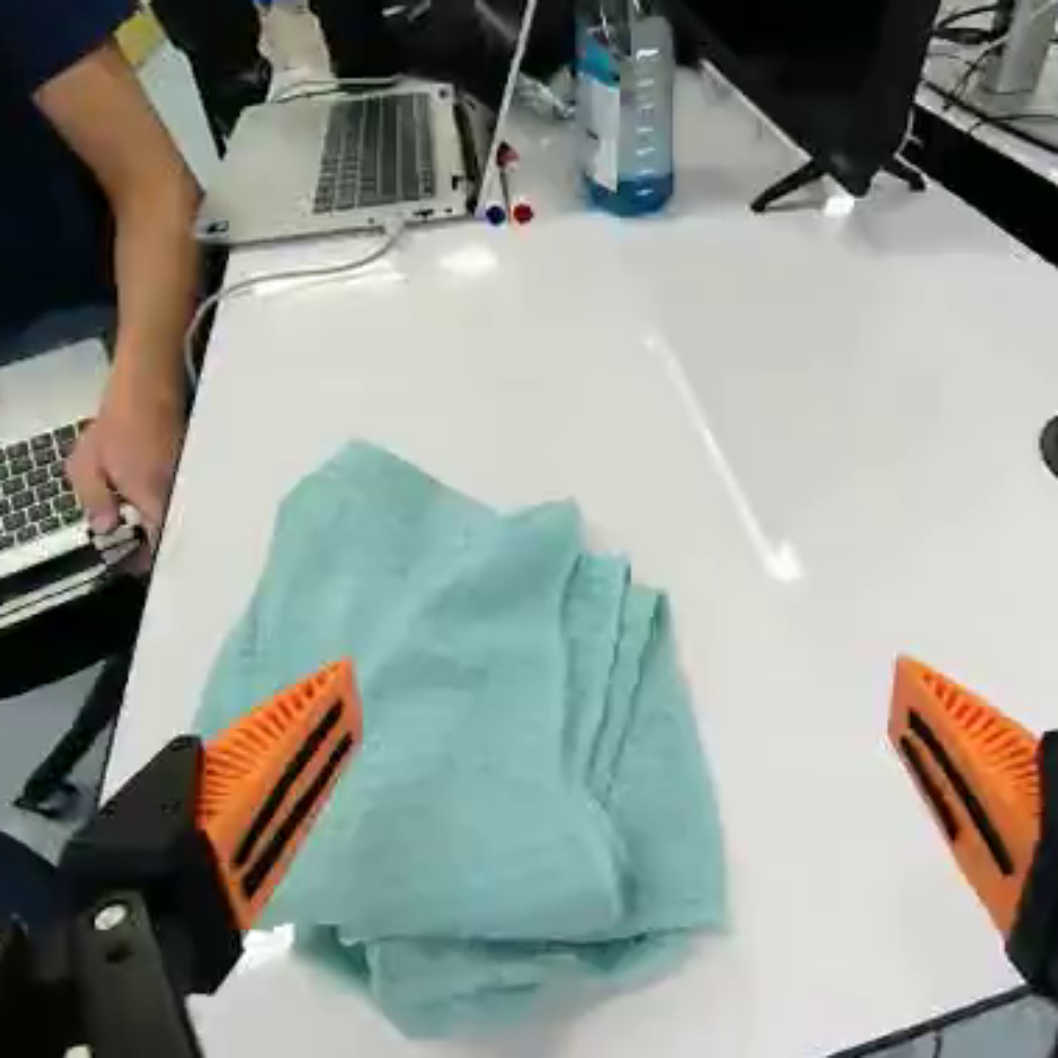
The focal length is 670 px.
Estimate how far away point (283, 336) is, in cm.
44.6
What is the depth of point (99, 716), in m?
1.033
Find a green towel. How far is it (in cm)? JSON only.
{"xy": [515, 847], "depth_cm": 18.5}
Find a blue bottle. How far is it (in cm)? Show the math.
Pixel: (621, 60)
Opposite edges: (579, 25), (668, 25)
Size in the image = 668 - 579 = 89 px
True size ≈ 6.4 cm
Distance = focal length * true size / size in the image = 670 * 6.4 / 89 = 48.2 cm
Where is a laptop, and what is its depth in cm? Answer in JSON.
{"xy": [328, 157], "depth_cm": 61.9}
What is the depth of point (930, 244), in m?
0.507
